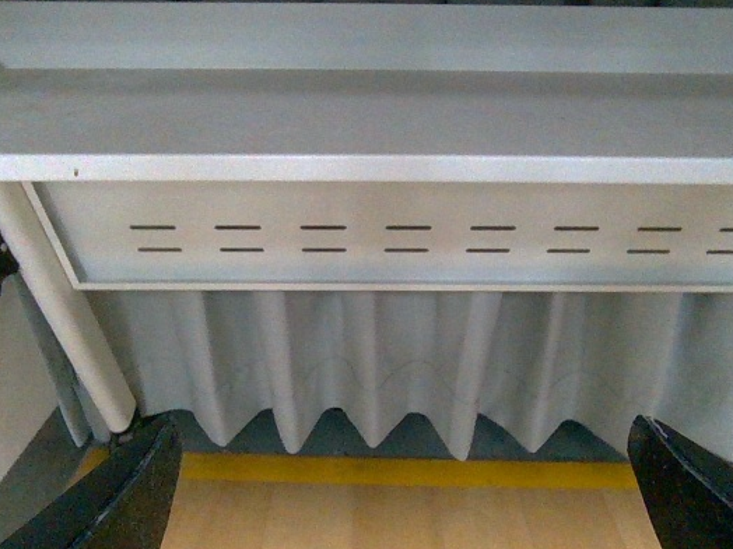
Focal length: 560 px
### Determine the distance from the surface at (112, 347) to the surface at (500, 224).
Best guess: 507 mm.

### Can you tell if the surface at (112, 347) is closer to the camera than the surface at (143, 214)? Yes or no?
No

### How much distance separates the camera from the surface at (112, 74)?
Depth: 545 mm.

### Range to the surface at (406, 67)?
Roughly 553 mm.

